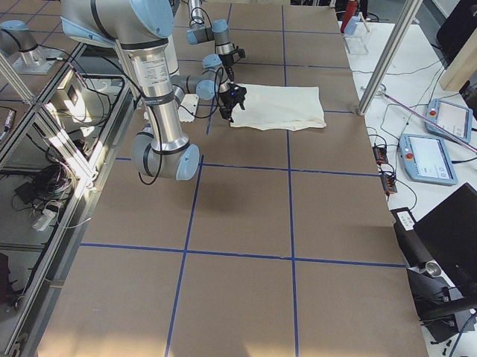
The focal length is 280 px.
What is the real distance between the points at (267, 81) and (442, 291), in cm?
127.8
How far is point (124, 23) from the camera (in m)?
0.61
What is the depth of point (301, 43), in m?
1.85
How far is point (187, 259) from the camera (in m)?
1.00
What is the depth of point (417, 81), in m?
1.78
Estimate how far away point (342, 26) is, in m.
2.07
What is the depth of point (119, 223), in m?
1.08
